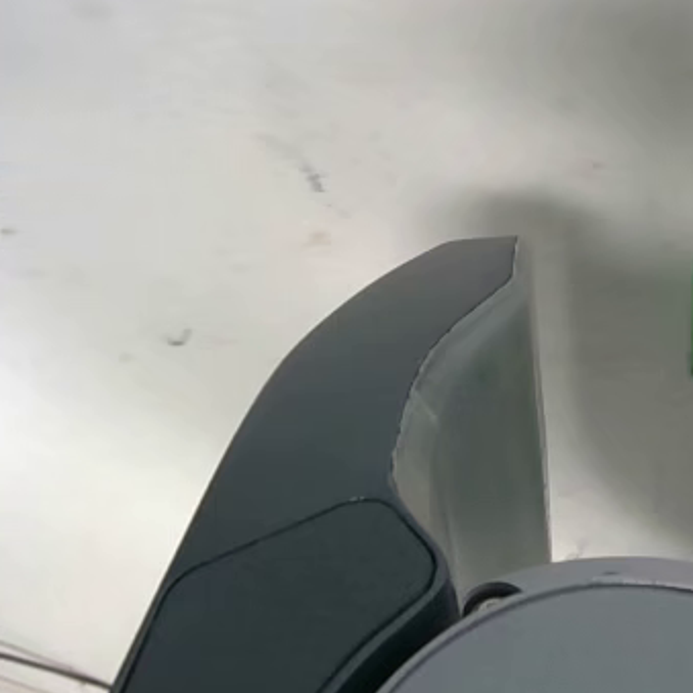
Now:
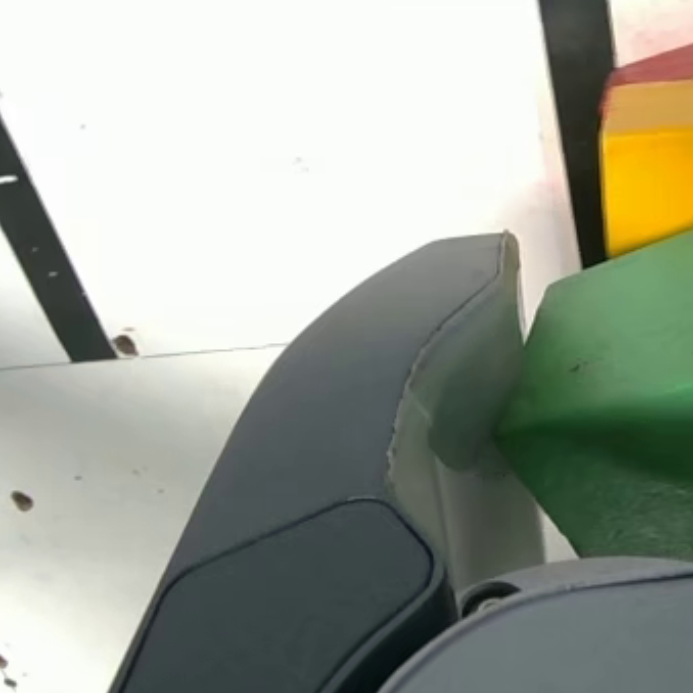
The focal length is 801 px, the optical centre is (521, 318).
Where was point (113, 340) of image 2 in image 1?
out of view
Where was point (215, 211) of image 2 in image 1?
out of view
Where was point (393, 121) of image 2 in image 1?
out of view
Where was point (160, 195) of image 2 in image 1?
out of view
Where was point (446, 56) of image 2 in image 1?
out of view
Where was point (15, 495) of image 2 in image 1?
out of view
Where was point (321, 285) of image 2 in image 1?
out of view
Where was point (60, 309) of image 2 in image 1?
out of view
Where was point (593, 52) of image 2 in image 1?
out of view
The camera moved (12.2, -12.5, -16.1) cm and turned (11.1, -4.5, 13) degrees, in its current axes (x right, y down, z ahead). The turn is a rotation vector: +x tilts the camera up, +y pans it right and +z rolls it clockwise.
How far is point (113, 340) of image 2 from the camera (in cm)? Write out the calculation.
Match in image 1: out of view, so can't triangulate
Estimated depth ≈ 28.0 cm
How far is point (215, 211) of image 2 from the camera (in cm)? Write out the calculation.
Match in image 1: out of view, so can't triangulate
Estimated depth ≈ 24.9 cm
